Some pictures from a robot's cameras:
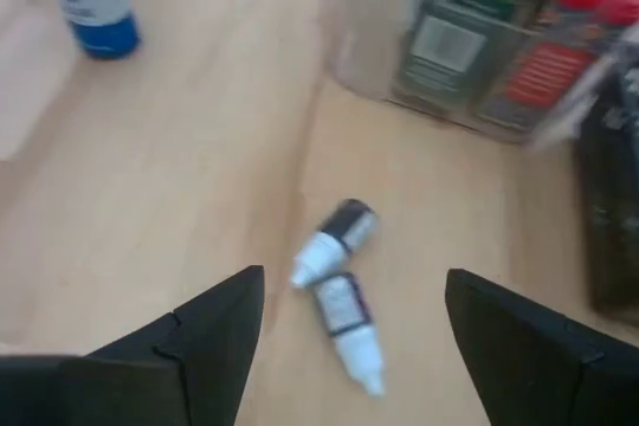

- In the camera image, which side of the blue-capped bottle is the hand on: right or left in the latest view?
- right
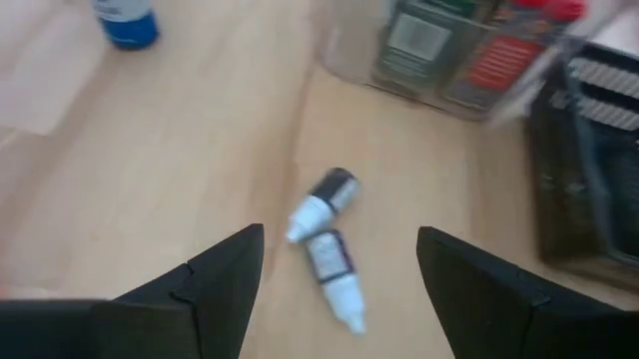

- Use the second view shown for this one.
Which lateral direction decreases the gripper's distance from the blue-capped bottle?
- left
